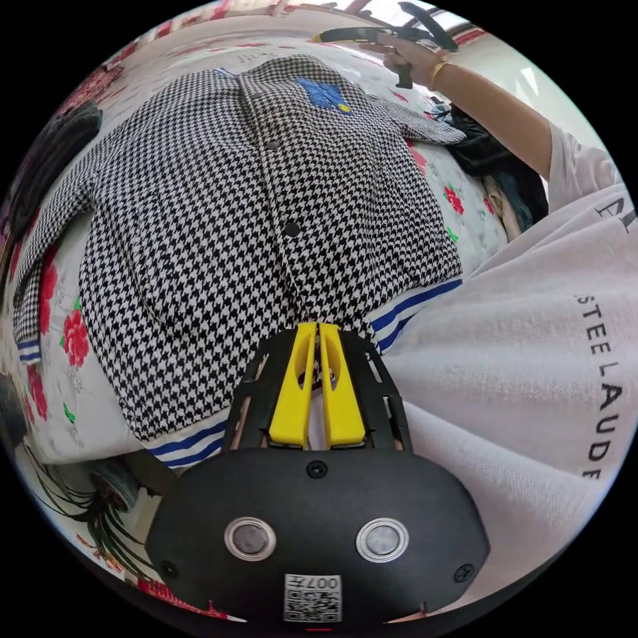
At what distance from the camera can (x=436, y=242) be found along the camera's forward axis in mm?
243

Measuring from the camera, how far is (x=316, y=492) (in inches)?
1.58

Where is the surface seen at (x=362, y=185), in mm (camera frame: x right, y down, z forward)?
(53, -186, 204)

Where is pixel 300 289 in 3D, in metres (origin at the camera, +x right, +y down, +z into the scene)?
(-0.023, -0.038, 0.193)

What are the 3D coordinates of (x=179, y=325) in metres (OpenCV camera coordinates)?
(-0.143, 0.001, 0.155)

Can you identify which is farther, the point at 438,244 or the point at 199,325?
the point at 438,244

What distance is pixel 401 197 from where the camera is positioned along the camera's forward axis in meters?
0.23

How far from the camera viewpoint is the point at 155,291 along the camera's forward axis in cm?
14.0

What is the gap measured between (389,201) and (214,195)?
0.768 feet

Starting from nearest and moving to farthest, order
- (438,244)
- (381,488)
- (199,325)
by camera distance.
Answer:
(381,488) < (199,325) < (438,244)

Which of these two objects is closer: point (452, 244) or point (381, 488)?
point (381, 488)

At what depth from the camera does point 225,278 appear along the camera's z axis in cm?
17.5

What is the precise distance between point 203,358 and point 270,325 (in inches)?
3.14

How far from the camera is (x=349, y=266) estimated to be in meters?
0.20

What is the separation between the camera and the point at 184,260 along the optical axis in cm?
16.0

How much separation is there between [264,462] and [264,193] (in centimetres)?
25.5

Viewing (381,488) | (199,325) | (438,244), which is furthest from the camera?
(438,244)

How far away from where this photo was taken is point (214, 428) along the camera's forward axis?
0.18 metres

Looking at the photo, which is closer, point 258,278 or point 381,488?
point 381,488

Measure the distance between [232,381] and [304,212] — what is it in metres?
0.20

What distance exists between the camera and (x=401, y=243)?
0.750 feet

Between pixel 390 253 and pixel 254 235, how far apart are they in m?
0.17

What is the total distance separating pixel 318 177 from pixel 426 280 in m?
0.20
